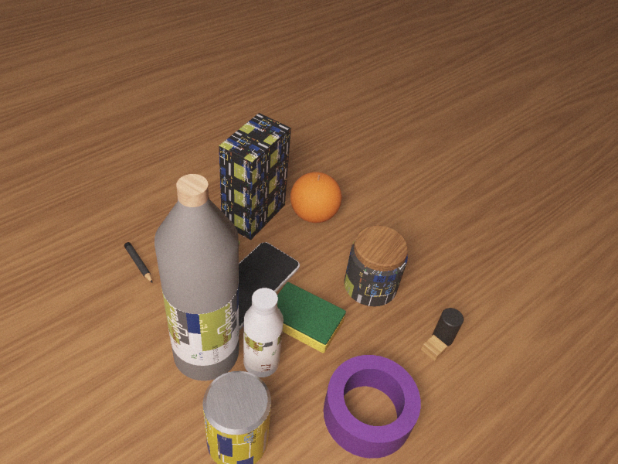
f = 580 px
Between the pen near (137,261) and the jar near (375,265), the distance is 35.5 cm.
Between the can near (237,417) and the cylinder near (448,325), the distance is 32.4 cm.
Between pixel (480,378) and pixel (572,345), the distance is 16.1 cm.
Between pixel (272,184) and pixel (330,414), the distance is 36.3 cm.
